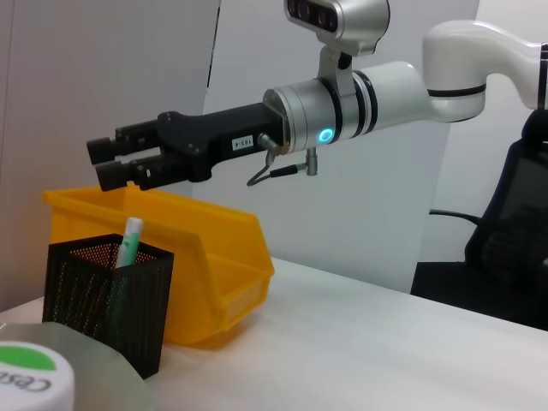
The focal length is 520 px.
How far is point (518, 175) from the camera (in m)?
2.188
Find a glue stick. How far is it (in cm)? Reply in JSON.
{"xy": [131, 242], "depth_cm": 43.2}
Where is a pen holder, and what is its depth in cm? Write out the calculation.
Location: (106, 300)
Edge pixels: (45, 293), (166, 311)
Apparent span = √((166 - 45)² + (311 - 293)²) = 122 px
Actual span ≈ 9.6 cm
Distance from the camera = focal length × actual span / apparent span = 520 × 9.6 / 122 = 40.9 cm
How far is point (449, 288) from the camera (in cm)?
190.9
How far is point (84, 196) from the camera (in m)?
0.580
